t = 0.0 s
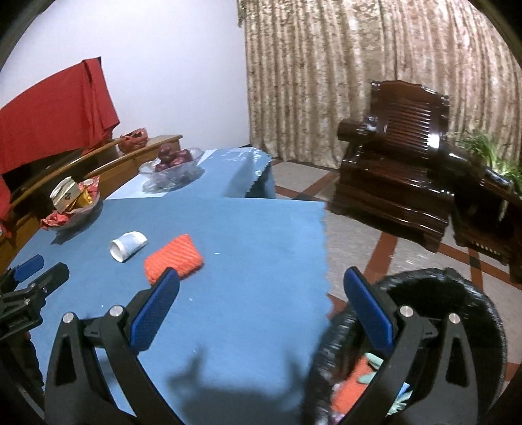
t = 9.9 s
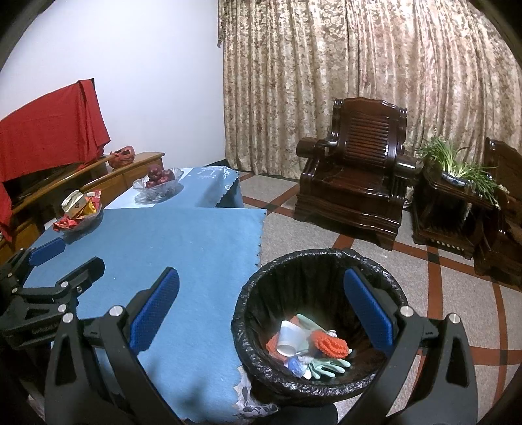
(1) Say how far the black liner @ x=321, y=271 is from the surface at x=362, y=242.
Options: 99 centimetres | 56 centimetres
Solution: 99 centimetres
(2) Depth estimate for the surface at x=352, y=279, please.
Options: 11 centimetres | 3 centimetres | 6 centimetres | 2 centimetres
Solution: 11 centimetres
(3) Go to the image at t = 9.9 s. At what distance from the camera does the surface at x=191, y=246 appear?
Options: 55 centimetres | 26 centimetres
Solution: 55 centimetres
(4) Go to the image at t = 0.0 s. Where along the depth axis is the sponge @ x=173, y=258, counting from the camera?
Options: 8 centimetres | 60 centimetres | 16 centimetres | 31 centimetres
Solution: 31 centimetres
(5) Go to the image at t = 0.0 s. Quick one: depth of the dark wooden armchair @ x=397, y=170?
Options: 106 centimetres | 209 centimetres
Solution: 106 centimetres
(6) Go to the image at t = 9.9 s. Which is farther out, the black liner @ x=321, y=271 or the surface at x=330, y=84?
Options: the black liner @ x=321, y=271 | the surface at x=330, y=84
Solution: the surface at x=330, y=84
